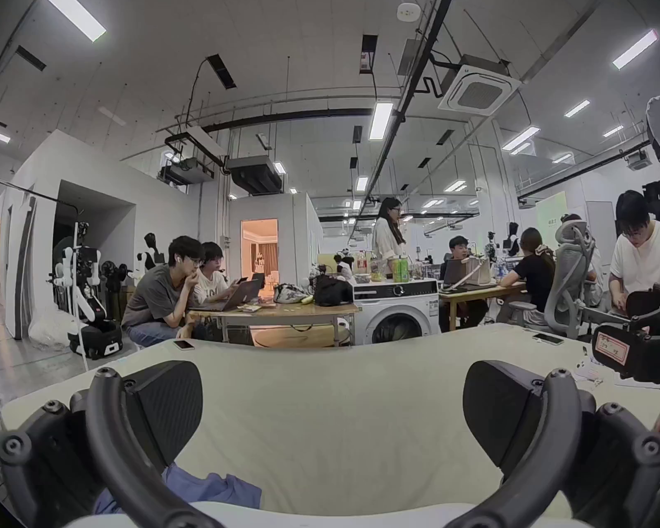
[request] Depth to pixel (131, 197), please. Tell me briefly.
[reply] Seen from the camera, pixel (131, 197) lies at a depth of 3.57 metres.
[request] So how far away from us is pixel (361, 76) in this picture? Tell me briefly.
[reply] Pixel (361, 76) lies at roughly 4.28 metres from the camera.
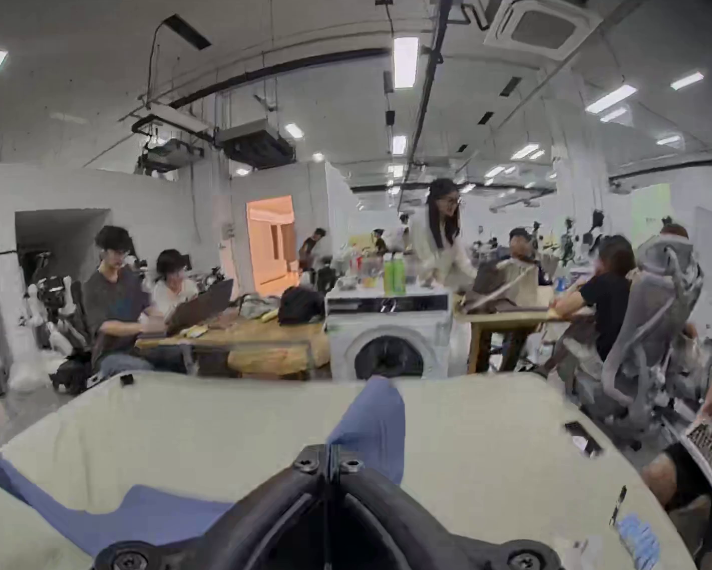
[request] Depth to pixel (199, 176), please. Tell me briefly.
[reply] Seen from the camera, pixel (199, 176) lies at a depth of 5.54 metres.
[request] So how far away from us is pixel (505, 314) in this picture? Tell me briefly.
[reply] Pixel (505, 314) lies at roughly 1.24 metres from the camera.
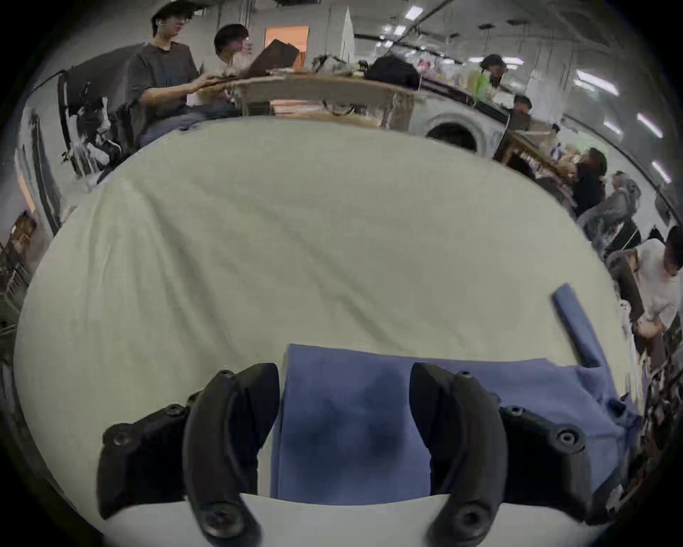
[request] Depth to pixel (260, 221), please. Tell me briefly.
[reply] Seen from the camera, pixel (260, 221) lies at a depth of 0.20 metres.
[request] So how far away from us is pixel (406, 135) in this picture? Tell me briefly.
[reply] Pixel (406, 135) lies at roughly 0.59 metres from the camera.
